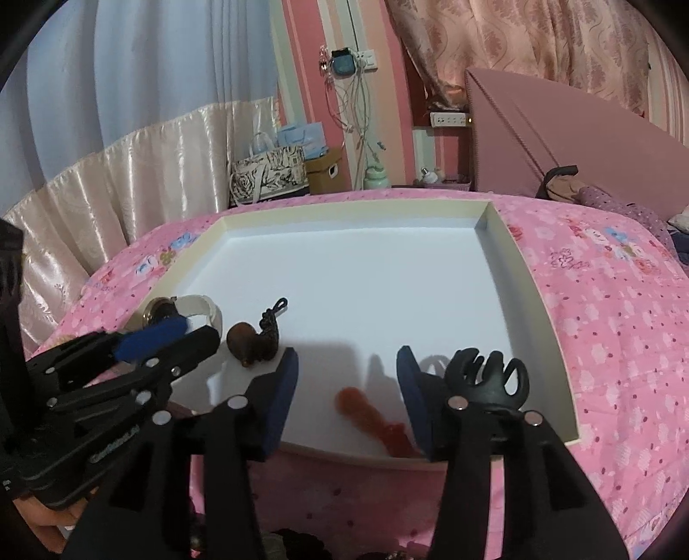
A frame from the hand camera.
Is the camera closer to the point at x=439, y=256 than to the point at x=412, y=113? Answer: Yes.
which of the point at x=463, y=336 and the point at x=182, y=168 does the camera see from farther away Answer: The point at x=182, y=168.
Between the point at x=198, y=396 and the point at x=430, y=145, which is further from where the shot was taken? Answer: The point at x=430, y=145.
